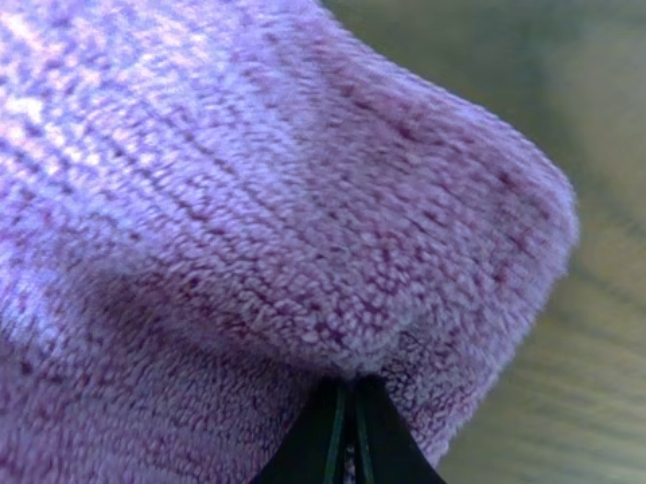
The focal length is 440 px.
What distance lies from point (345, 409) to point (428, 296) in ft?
0.109

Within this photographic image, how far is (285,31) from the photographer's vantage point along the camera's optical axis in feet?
0.310

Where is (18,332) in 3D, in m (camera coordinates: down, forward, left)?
(0.019, 0.093, 0.063)

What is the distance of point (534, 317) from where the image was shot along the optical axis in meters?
0.113

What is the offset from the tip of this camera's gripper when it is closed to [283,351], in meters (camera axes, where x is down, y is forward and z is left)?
(-0.009, 0.004, 0.013)

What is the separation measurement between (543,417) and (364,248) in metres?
0.072

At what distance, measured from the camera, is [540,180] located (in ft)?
0.341

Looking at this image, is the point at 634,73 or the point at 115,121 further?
the point at 634,73

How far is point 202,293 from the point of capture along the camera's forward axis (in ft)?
0.316

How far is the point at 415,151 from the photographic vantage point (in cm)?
9.8

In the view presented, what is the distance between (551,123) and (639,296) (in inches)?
2.19

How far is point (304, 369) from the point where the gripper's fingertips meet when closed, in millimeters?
11

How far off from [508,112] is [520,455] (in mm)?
92

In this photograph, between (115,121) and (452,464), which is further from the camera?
(452,464)

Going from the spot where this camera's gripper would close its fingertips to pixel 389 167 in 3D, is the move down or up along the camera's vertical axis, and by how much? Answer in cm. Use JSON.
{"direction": "up", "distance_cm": 5.1}

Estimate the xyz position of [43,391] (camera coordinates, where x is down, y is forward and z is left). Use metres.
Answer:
(0.032, 0.095, 0.059)

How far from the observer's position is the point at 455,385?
107 millimetres

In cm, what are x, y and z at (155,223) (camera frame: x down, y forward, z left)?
(-0.4, 9.3, 3.5)

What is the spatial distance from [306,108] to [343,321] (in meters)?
0.048

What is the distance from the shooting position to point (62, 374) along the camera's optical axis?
9.6 centimetres

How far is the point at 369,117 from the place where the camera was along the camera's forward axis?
0.097 metres

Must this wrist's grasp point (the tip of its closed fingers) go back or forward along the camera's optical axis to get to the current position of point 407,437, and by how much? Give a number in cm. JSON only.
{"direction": "back", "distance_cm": 3.0}

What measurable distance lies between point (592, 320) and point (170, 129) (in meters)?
0.118

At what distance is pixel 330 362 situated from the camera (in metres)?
0.099
